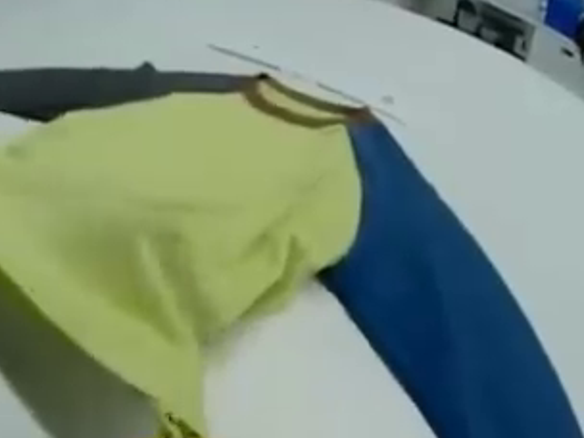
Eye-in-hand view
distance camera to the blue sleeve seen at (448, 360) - 223 mm.
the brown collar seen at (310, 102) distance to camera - 425 mm.
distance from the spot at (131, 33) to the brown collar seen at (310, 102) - 338 mm.
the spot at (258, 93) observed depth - 425 mm.
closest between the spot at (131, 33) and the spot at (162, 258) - The spot at (162, 258).
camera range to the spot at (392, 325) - 235 mm.
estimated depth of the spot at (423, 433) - 190 mm.
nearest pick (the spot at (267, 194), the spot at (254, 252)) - The spot at (254, 252).
